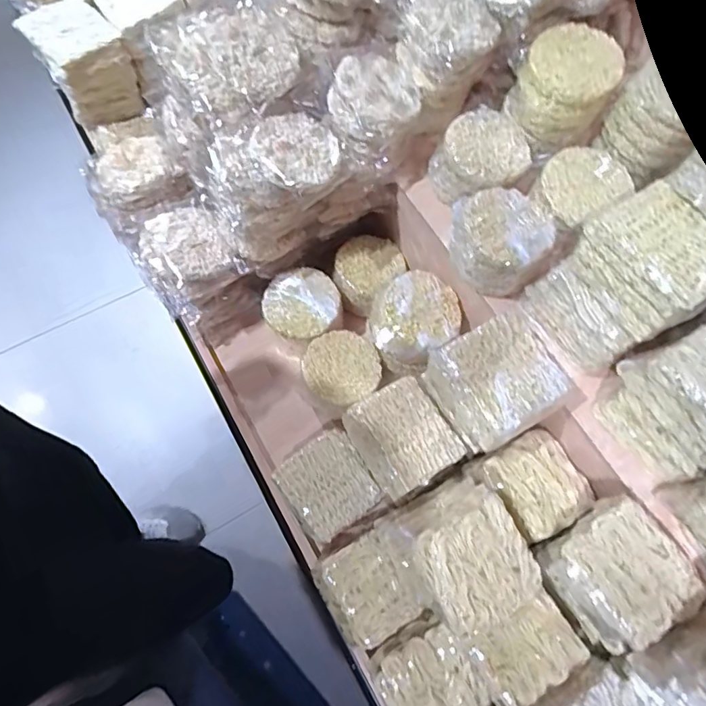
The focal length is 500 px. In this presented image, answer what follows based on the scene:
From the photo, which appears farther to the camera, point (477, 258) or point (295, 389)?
point (295, 389)

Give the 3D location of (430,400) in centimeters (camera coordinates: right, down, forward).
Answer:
(9.8, 6.1, 63.3)

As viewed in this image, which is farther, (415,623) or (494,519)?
(415,623)

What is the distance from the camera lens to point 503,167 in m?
0.633

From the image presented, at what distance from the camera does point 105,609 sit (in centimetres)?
63.0

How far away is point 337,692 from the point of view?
1111 mm

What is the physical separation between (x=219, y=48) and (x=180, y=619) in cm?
73.5

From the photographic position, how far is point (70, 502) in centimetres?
69.0

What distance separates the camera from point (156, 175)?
2.407ft

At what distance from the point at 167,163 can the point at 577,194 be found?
0.582 metres

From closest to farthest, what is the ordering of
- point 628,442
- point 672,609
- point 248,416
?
point 672,609 → point 628,442 → point 248,416

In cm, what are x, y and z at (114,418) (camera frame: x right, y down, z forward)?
(-72.4, 19.9, 152.0)

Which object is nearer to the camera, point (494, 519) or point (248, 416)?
point (494, 519)

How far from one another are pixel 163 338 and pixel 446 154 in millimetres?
1157

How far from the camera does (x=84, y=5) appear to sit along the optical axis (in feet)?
2.520

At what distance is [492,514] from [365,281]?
1.332 ft

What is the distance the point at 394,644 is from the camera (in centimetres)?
63.9

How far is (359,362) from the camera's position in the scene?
2.435 ft

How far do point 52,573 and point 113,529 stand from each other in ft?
0.302

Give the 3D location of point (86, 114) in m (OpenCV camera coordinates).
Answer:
(-0.447, -0.399, 0.835)

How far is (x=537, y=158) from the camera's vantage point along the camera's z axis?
703 millimetres

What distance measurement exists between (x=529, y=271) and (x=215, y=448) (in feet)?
3.607

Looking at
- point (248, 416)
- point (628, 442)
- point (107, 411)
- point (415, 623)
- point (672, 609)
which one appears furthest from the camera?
point (107, 411)
